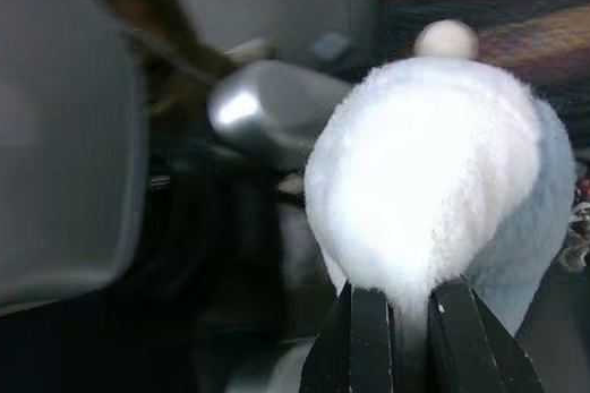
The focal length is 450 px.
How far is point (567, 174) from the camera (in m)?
0.103
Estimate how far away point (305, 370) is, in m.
0.067
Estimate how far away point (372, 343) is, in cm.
6.8
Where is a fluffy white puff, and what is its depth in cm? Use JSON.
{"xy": [425, 159], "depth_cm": 7.8}
